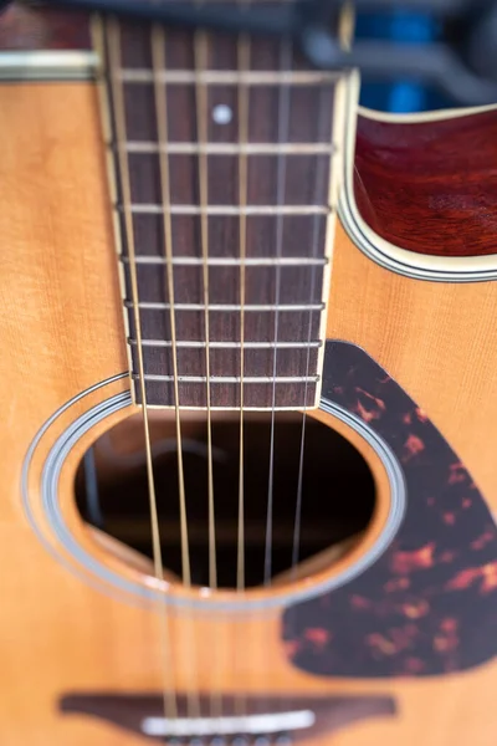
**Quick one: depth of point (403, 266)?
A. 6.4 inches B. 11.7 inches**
B

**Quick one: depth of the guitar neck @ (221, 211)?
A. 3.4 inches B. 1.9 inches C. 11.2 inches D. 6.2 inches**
C

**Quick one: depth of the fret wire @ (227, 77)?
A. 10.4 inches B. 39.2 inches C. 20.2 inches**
A

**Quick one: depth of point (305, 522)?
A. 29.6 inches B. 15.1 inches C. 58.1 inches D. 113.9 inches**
B

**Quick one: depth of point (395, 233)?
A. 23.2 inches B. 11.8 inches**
B

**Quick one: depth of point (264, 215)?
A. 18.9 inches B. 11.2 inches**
B

